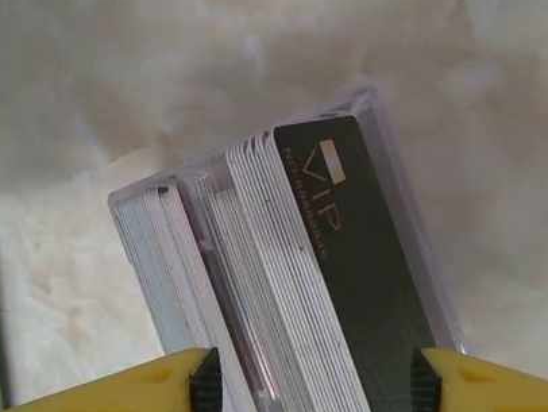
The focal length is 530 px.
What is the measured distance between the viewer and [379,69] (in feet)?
0.60

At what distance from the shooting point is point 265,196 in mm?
125

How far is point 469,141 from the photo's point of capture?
174 mm

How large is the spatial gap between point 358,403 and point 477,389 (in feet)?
0.20

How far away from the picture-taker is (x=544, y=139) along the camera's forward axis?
6.51 inches

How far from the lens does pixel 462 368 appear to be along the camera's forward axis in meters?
0.08

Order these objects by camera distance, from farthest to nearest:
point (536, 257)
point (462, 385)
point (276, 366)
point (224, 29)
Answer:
point (224, 29)
point (536, 257)
point (276, 366)
point (462, 385)

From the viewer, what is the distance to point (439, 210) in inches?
7.18

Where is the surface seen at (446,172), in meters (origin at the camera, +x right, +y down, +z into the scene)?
(0.059, -0.012, 0.179)

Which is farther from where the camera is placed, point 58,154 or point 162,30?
point 58,154

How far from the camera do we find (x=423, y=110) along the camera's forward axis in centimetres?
17.8

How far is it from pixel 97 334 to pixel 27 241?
5.5cm

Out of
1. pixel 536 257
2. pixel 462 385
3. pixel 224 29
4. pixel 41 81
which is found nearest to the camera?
pixel 462 385

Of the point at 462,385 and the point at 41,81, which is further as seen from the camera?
the point at 41,81

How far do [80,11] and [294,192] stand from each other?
15.6cm

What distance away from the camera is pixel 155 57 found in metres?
0.21

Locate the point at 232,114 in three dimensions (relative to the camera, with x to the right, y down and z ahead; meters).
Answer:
(-0.016, -0.036, 0.206)

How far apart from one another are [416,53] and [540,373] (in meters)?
0.12

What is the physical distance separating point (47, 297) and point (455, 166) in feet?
0.64

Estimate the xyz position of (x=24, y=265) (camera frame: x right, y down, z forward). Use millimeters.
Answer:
(-117, 28, 261)

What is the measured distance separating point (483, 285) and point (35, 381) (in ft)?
0.71

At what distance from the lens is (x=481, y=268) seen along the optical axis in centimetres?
18.0

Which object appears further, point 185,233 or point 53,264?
point 53,264
